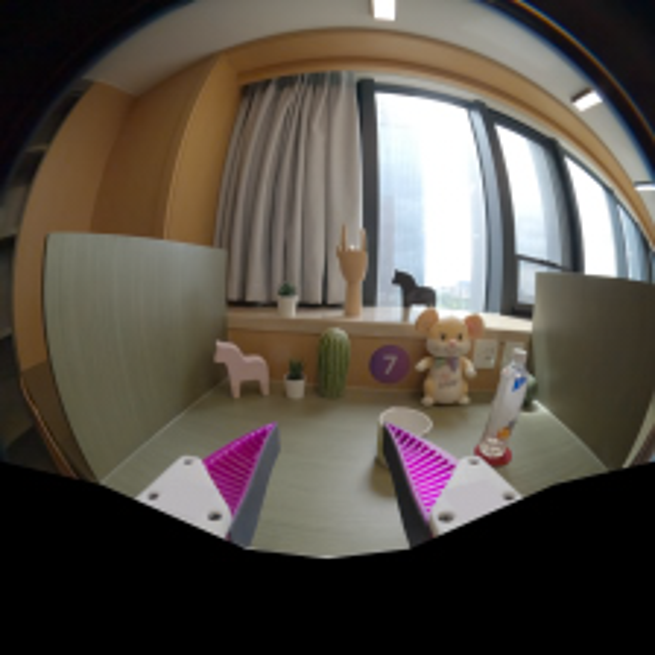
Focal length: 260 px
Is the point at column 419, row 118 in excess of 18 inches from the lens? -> yes
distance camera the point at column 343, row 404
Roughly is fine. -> The point at column 343, row 404 sits about 25 inches away.
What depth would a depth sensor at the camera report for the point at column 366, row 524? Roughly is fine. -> Looks like 11 inches.
